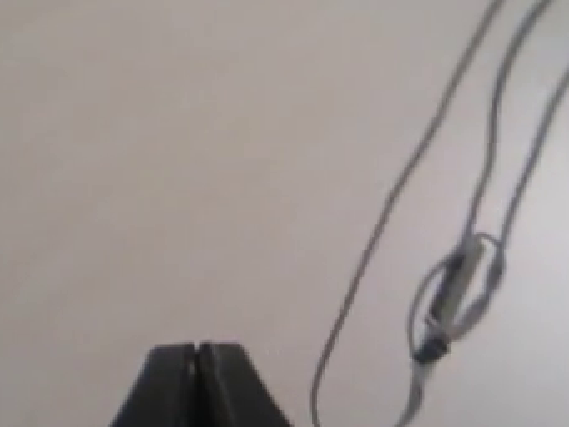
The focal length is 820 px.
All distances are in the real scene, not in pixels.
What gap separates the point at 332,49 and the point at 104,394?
0.33m

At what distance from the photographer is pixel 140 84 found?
0.53 metres

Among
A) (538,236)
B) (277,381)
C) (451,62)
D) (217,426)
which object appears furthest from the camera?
(451,62)

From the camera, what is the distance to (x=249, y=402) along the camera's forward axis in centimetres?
9.7

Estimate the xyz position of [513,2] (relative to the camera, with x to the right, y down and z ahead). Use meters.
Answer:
(0.184, -0.173, 0.695)

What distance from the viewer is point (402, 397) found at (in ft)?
1.35

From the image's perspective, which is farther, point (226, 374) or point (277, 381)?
point (277, 381)

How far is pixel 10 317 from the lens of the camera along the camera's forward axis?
1.287ft

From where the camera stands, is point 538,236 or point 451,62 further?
point 451,62

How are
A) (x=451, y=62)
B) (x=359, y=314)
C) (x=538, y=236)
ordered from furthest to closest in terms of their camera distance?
(x=451, y=62) → (x=538, y=236) → (x=359, y=314)

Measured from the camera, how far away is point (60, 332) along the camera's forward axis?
1.289 ft

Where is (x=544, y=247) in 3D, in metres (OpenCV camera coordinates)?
(0.150, 0.019, 0.505)

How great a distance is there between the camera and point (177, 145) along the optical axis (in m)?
0.50

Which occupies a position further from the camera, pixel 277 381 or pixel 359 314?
pixel 359 314

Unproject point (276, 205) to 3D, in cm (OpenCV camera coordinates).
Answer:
(-0.5, -0.4, 48.1)

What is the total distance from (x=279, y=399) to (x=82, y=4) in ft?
1.09

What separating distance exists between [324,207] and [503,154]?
14.0 centimetres

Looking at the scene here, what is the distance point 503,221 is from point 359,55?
0.543 ft

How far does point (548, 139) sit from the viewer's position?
1.896 feet

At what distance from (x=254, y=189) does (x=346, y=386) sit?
0.439 feet

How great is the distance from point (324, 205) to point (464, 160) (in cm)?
11.0

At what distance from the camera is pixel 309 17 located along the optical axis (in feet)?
2.04

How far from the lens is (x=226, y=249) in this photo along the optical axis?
45.1 cm
